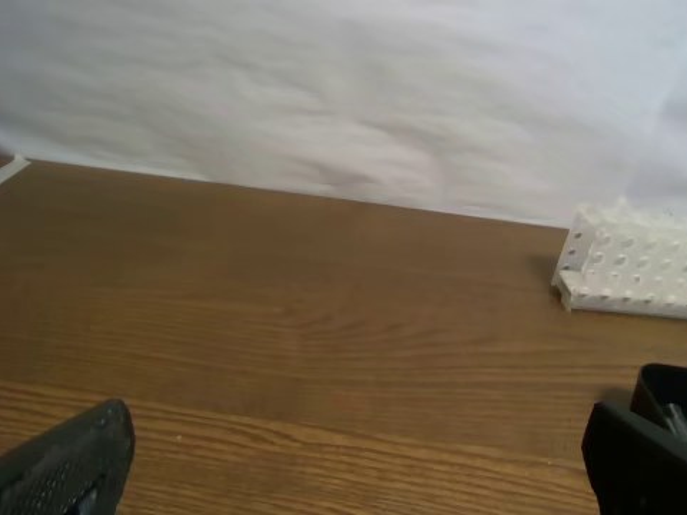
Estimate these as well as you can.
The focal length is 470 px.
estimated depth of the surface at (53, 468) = 8 cm.
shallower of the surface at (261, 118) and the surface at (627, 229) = The surface at (627, 229).
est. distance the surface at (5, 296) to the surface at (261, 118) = 35 cm.
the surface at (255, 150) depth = 63 cm.
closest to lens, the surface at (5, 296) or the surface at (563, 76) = The surface at (5, 296).
